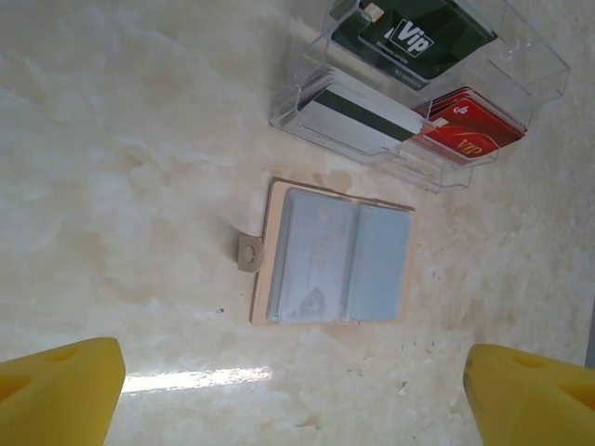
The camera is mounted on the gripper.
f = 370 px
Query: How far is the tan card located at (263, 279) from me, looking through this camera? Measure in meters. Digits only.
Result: 0.259
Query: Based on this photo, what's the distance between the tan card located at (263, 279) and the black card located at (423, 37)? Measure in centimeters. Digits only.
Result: 18.7
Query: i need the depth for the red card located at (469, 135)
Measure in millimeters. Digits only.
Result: 294
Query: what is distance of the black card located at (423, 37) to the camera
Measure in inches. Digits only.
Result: 8.8
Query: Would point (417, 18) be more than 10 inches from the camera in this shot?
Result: nope
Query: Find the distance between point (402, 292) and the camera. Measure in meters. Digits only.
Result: 0.340
